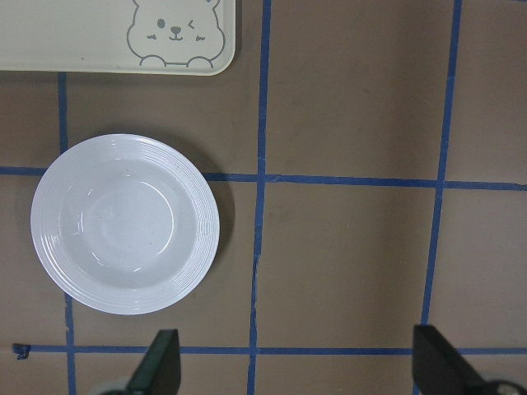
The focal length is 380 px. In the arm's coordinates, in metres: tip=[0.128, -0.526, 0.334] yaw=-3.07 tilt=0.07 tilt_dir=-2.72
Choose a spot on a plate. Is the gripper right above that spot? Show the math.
Plate: pixel (125, 220)
Going straight down, the gripper lands at: (259, 218)
Offset right in the image ≈ -0.169 m
Offset up in the image ≈ 0.005 m
Image right, in the arm's axes = (cos(yaw), sin(yaw)) = (cos(-3.07), sin(-3.07)) = (-0.997, -0.072)
Image up, in the arm's axes = (-sin(yaw), cos(yaw)) = (0.072, -0.997)
Move = offset right × image right + offset up × image up = -0.169 × (-0.997, -0.072) + 0.005 × (0.072, -0.997) = (0.169, 0.007) m
New position = tip + move = (0.128, -0.526) + (0.169, 0.007) = (0.297, -0.519) m
Distance to move = √(0.169² + 0.007²) = 0.169 m
Lined up (within 0.02 m)? 0.169 ≥ 0.02, so no
